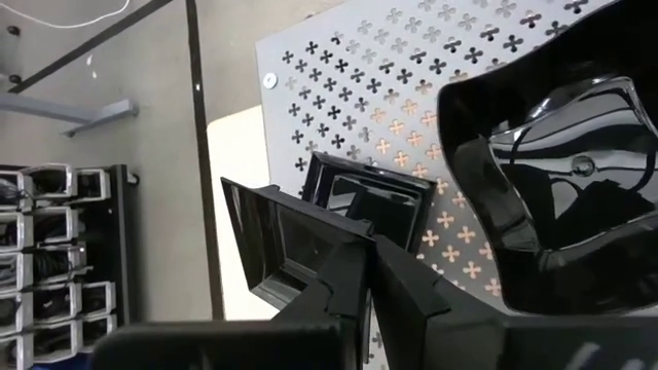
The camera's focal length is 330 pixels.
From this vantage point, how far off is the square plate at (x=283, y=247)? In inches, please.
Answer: 5.3 inches or so.
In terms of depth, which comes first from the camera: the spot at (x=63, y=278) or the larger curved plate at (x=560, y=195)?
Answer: The larger curved plate at (x=560, y=195) is nearer.
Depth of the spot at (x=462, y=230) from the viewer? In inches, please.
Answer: 5.9 inches from the camera.
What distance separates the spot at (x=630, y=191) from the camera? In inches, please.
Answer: 4.3 inches or so.
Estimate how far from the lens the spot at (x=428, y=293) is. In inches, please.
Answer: Maybe 2.6 inches.
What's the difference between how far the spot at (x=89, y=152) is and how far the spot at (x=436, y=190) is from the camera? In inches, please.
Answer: Approximately 63.8 inches.
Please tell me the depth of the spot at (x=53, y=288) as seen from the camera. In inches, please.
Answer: About 53.3 inches from the camera.
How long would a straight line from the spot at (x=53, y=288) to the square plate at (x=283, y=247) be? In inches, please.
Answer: Somewhere around 66.9 inches.
